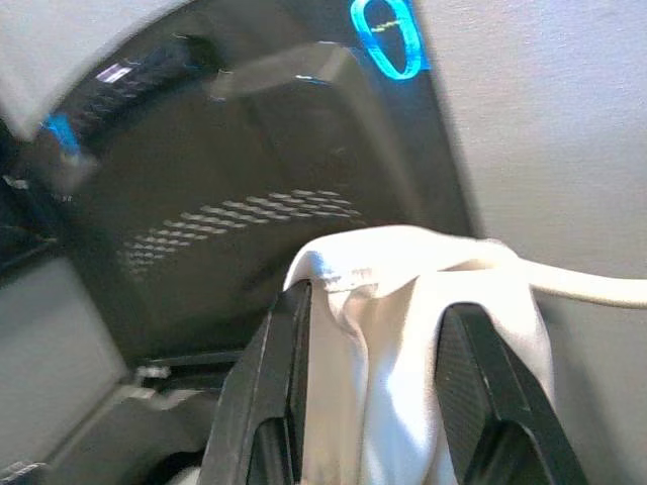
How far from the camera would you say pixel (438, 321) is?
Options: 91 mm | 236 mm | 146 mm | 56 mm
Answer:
91 mm
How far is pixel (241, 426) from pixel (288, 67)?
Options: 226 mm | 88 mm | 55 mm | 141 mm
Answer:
226 mm
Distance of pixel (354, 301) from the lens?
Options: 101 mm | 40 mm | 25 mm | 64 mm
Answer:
101 mm
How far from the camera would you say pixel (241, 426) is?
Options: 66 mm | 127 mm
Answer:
66 mm
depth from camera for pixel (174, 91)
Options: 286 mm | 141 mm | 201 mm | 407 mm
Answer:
286 mm
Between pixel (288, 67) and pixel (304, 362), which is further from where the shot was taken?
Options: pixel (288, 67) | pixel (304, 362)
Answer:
pixel (288, 67)
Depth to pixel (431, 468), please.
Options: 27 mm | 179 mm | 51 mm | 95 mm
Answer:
95 mm
